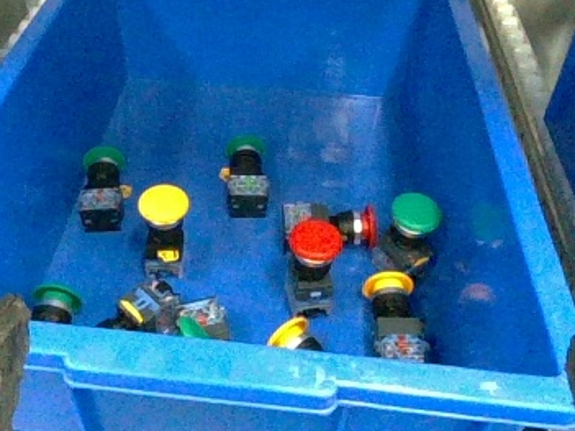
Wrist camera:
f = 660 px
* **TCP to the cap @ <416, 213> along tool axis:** 355 mm
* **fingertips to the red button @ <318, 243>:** 396 mm
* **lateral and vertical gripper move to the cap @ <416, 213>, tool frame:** 134 mm to the right, then 208 mm down
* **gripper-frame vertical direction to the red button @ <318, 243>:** down
